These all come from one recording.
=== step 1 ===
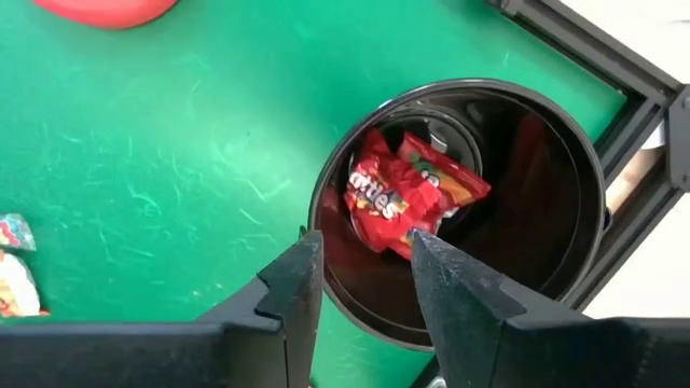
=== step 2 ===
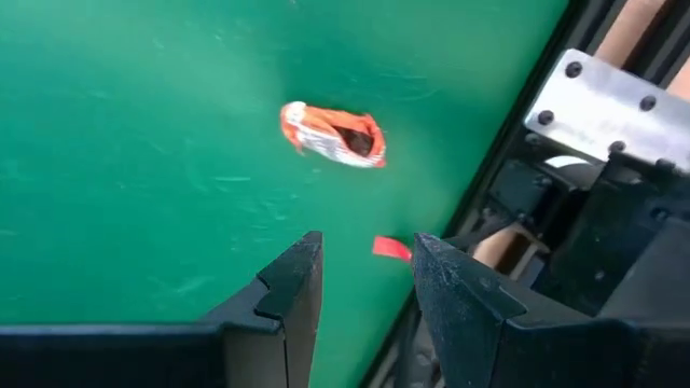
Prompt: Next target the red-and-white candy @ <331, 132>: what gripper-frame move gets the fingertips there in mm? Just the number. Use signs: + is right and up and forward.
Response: -19, +15, +121

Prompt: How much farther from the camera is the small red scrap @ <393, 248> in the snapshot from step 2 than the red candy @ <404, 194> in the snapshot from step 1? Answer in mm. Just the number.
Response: 38

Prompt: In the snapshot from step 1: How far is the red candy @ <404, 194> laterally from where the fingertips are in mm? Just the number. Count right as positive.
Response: +30

